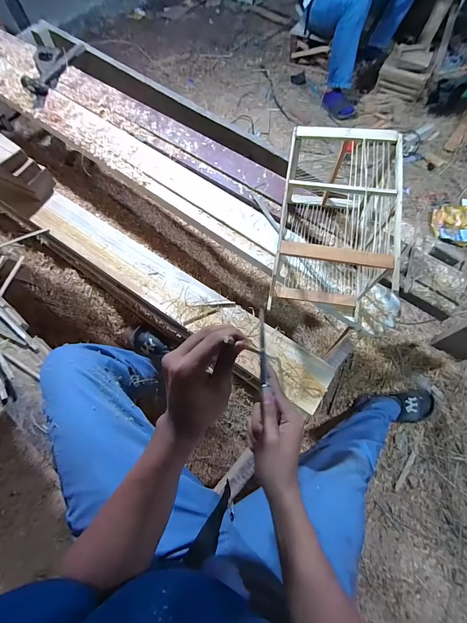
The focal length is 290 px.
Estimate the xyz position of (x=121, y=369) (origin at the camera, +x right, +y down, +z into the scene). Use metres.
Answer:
(-0.243, 0.125, 0.632)

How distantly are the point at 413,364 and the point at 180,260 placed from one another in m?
0.99

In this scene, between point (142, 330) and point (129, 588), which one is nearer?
point (129, 588)

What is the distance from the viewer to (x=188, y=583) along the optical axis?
13.32 inches

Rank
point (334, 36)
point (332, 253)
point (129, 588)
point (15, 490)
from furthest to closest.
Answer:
1. point (334, 36)
2. point (15, 490)
3. point (332, 253)
4. point (129, 588)

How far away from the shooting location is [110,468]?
471 millimetres

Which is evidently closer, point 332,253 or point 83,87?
point 332,253

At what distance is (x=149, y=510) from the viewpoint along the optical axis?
12.92 inches

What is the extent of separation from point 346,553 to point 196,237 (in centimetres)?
119.5

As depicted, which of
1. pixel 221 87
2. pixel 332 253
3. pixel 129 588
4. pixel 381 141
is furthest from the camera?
pixel 221 87

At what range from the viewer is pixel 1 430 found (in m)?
1.10

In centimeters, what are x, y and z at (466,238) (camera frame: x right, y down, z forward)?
(117.9, -37.0, 147.5)

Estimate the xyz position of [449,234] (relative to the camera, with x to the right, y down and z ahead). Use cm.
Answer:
(109.4, -39.2, 147.7)

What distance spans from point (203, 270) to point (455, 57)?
2.23 meters

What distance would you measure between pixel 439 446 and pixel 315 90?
2175 millimetres

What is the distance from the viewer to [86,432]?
1.588 feet

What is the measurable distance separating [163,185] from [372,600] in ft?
4.76

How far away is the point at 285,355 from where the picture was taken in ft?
2.10

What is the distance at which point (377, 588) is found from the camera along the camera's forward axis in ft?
3.03

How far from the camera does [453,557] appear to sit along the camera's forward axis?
96.2 cm

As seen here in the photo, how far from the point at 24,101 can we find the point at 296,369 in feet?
4.53

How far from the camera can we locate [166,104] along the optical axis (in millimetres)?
1071
